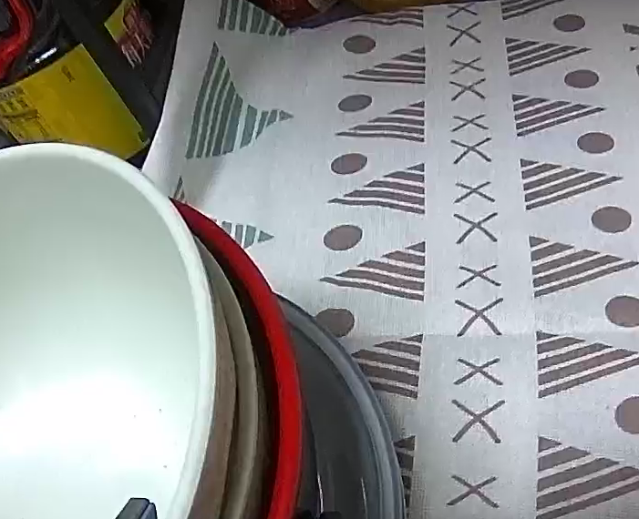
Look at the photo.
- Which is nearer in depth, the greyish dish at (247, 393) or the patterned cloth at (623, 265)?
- The greyish dish.
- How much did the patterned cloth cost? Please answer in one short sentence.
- I can't tell the cloth's price from a photo.
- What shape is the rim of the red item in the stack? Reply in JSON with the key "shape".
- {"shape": "round"}
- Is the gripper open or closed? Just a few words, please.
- Can't tell for sure; barely visible
